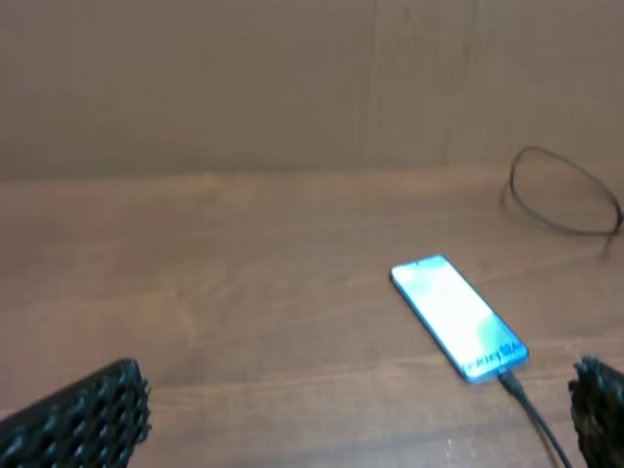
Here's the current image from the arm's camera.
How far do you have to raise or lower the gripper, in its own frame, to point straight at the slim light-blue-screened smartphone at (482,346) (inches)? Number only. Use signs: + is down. 8.0
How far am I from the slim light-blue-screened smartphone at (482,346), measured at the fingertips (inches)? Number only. 13.6
